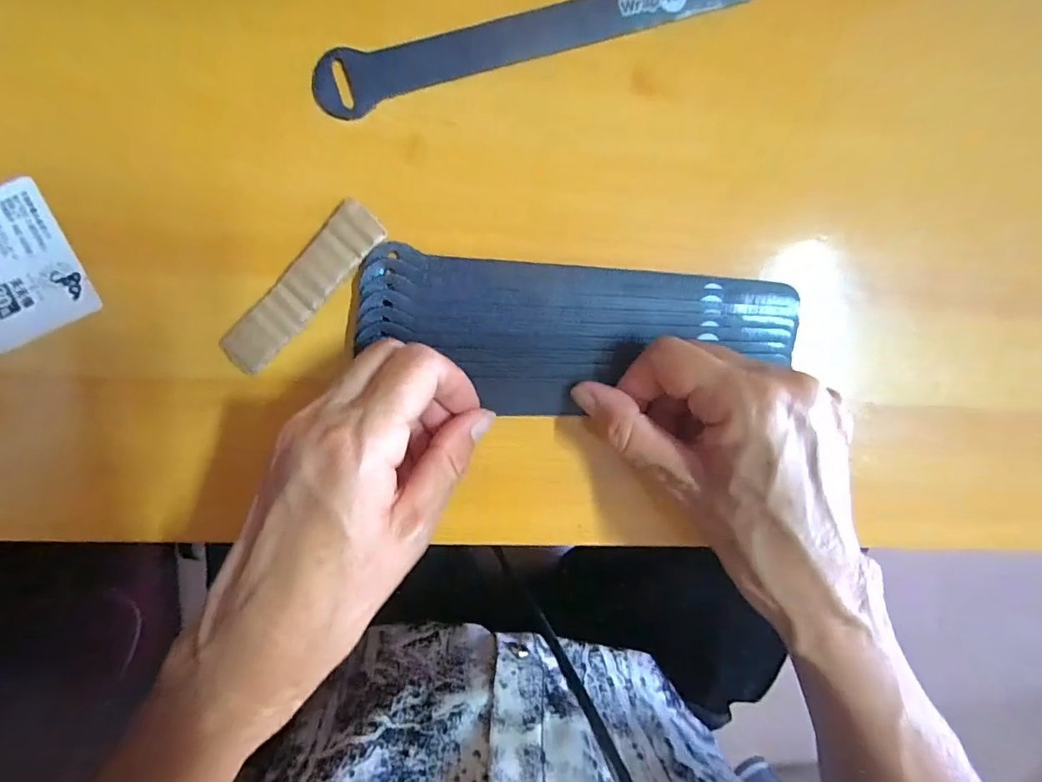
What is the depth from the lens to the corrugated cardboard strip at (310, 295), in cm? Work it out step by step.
Opposite edges: (371, 212), (233, 364)
Real size across the view ≈ 9.0 cm
Size in pixels = sqrt((371 - 233)^2 + (364 - 212)^2) = 205 px
Focal length ≈ 500 px
Distance = focal length * real size / size in pixels = 500 * 9.0 / 205 = 22.0 cm
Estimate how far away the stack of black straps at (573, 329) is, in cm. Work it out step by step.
Opposite edges: (354, 317), (789, 365)
Real size across the view ≈ 20.3 cm
Size in pixels = sqrt((789 - 354)^2 + (365 - 317)^2) = 438 px
Distance = focal length * real size / size in pixels = 500 * 20.3 / 438 = 23.2 cm
